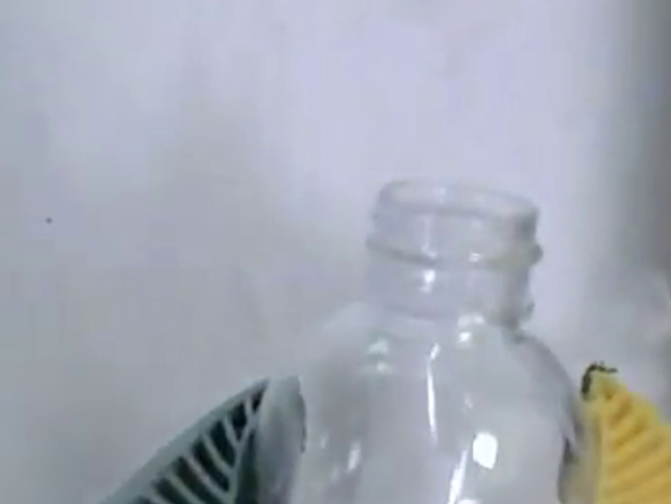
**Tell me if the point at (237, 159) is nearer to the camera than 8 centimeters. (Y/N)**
N

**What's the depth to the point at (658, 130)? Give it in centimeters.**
20.3 centimeters

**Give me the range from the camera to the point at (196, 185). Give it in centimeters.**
21.0 centimeters

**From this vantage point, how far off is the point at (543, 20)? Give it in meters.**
0.214 meters

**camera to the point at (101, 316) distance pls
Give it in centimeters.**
20.3 centimeters

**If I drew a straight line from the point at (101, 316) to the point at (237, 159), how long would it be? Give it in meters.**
0.048 meters

